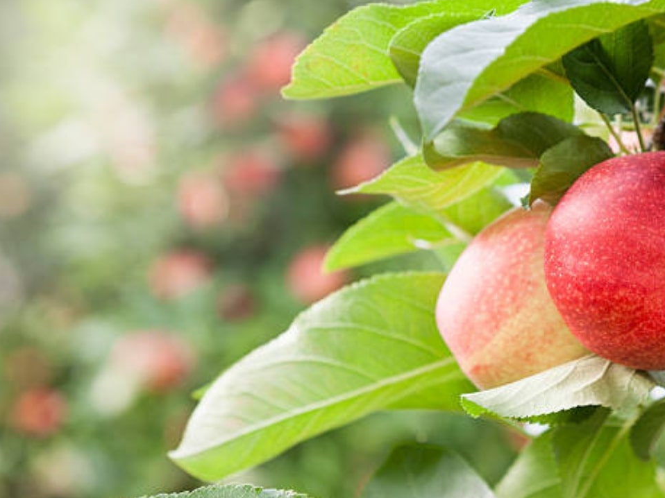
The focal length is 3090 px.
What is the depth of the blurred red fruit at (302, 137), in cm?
319.3
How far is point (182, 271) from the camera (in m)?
3.18
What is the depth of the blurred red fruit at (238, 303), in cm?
313.3
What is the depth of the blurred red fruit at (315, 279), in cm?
294.4
